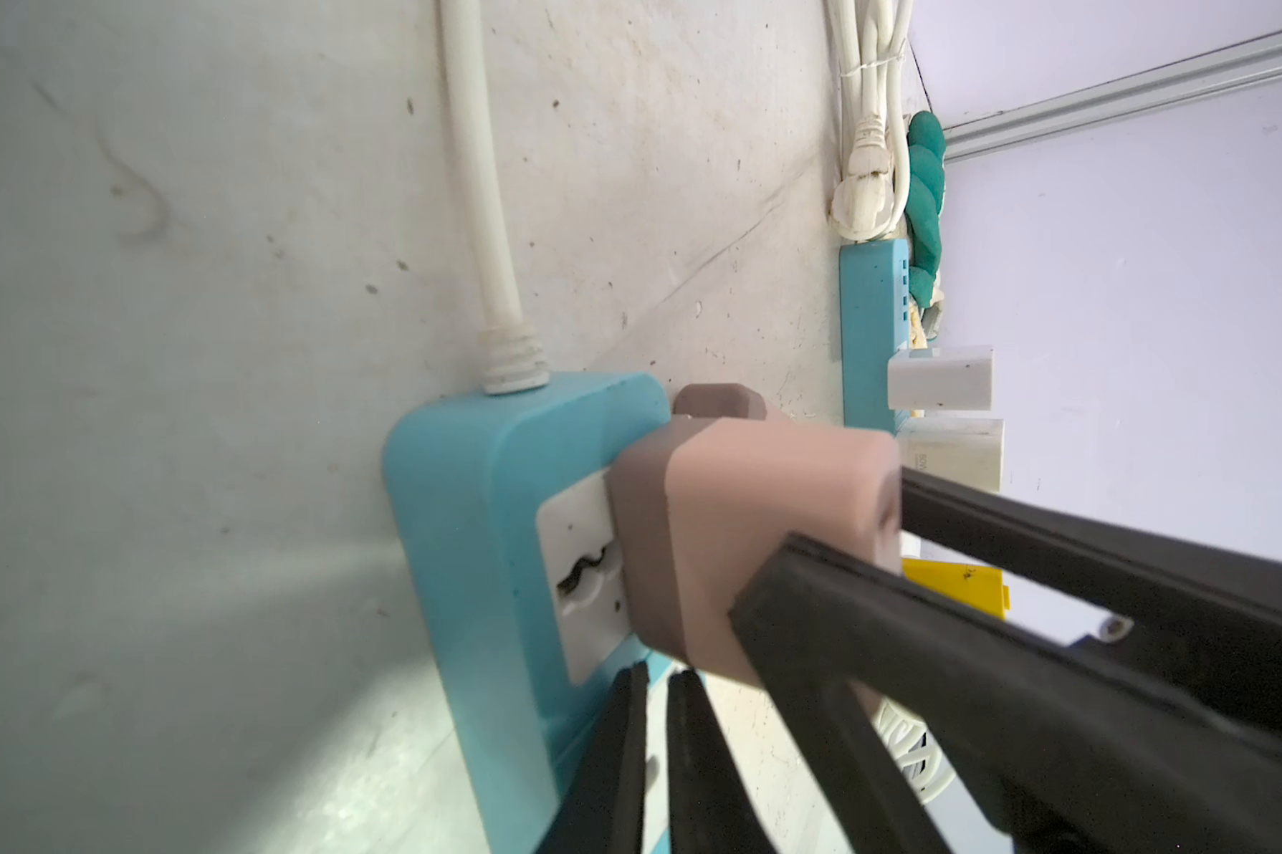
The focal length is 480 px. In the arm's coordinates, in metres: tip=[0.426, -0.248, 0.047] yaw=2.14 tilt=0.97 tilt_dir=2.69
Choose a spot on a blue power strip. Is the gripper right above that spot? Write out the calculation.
Blue power strip: pixel (481, 455)
Spot straight below the gripper: (660, 696)
Error right in the picture ≈ -0.033 m
Error up in the picture ≈ 0.046 m
Picture right, in the arm's axes = (cos(yaw), sin(yaw)) = (cos(2.14), sin(2.14)) = (-0.539, 0.842)
Picture up, in the arm's axes = (-sin(yaw), cos(yaw)) = (-0.842, -0.539)
Move = error right * picture right + error up * picture up = -0.033 * (-0.539, 0.842) + 0.046 * (-0.842, -0.539) = (-0.021, -0.053) m
Target = tip + move = (0.426, -0.248) + (-0.021, -0.053) = (0.405, -0.301) m
Length of the move = sqrt((-0.021)^2 + (-0.053)^2) = 0.057 m
Lined up (within 0.02 m)? 0.057 >= 0.02, so no
